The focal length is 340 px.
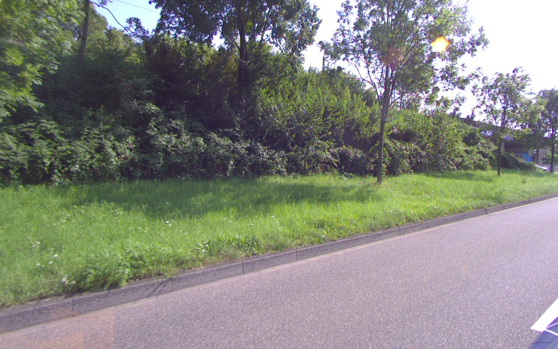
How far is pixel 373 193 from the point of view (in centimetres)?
1169

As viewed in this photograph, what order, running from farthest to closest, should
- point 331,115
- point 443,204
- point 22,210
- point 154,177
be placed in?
point 331,115 → point 154,177 → point 443,204 → point 22,210

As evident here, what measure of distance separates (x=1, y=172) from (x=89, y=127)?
261 cm

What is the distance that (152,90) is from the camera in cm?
1241

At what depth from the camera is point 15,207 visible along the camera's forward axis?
683 centimetres

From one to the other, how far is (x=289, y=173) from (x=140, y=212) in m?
8.44

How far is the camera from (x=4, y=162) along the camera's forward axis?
8.52m

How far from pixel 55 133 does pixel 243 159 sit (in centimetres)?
595

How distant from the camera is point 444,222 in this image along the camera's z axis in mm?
8530

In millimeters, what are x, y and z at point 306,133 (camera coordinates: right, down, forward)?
(1302, -1867, 16191)

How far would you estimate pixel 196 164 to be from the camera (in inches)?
476

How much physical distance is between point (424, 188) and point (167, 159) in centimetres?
1028

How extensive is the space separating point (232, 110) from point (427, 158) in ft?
39.0

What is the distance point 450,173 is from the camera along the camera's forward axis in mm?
20823

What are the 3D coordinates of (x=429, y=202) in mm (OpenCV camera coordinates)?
(4407, 790, 10099)

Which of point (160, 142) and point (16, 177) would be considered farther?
point (160, 142)

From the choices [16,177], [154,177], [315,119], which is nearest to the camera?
[16,177]

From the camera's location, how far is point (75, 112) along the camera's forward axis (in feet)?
39.4

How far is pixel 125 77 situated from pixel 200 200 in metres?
6.48

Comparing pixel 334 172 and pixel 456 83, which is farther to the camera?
pixel 334 172

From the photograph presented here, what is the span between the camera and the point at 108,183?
32.2 ft

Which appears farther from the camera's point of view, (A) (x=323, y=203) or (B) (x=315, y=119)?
(B) (x=315, y=119)

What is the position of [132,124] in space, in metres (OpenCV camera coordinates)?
(-5.79, -1.91, 13.44)
